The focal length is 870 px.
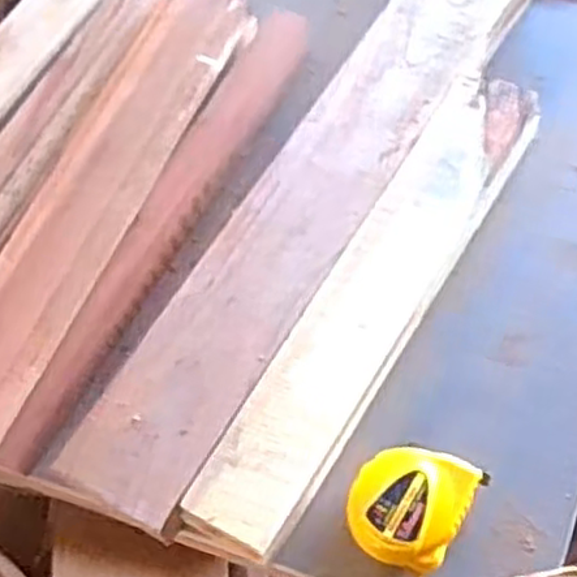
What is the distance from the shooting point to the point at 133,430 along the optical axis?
2.017ft

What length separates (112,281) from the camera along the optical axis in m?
0.688

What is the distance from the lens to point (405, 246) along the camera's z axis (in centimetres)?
66.0

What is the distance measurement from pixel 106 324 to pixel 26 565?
0.663 meters

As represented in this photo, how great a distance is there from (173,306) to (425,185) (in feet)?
0.706

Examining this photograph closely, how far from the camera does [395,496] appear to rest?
0.568 metres

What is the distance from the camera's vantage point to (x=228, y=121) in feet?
2.479

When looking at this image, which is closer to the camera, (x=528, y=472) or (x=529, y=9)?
(x=528, y=472)

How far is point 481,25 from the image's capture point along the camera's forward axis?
0.777 metres

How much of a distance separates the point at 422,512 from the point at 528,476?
0.311 ft

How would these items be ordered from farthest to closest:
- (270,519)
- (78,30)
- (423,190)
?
(78,30) → (423,190) → (270,519)

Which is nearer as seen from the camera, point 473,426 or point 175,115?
point 473,426

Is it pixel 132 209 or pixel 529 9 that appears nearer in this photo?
pixel 132 209

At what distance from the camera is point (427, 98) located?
742 millimetres

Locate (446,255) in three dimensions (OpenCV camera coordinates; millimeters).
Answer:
(123, -24, 680)

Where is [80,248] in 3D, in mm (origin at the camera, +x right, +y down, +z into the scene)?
(-152, -27, 673)

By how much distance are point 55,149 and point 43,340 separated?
0.189m

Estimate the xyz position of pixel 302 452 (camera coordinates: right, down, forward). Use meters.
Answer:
(0.010, 0.115, 0.603)

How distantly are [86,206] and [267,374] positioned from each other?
0.647 ft

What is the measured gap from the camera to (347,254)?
0.666m

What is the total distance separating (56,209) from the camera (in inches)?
27.97

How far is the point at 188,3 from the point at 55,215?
223mm

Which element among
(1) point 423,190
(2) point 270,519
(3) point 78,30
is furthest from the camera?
(3) point 78,30
